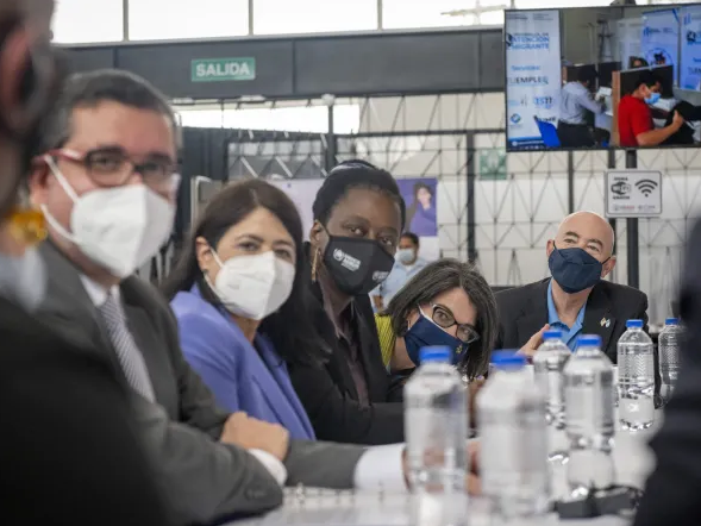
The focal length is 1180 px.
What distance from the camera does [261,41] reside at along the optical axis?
1278 centimetres

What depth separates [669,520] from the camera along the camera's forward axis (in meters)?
0.98

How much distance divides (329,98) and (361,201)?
9194 millimetres

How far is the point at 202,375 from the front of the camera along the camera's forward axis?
8.19 ft

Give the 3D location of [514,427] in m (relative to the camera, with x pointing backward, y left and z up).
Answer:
(-1.67, -0.23, -0.23)

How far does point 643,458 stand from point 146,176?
1340 mm

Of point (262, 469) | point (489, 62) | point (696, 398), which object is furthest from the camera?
point (489, 62)

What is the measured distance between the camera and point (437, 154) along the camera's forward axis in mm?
13096

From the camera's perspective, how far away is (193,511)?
1.93 meters

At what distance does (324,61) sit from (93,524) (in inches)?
482

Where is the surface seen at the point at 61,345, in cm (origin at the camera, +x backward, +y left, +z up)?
(-62, 15, -4)

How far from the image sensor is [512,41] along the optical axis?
8353mm

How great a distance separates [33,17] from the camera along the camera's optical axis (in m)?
0.79

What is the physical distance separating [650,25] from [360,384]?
575 cm

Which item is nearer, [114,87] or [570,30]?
[114,87]

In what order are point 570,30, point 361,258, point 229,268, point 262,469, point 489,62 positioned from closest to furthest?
point 262,469, point 229,268, point 361,258, point 570,30, point 489,62

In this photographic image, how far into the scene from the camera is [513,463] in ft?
5.47

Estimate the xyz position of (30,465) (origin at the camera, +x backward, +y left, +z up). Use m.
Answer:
(-0.58, 0.16, -0.10)

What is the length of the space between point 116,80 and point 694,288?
1.38 meters

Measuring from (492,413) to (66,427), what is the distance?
1.13 metres

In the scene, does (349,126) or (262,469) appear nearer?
(262,469)

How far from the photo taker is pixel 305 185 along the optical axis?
975cm
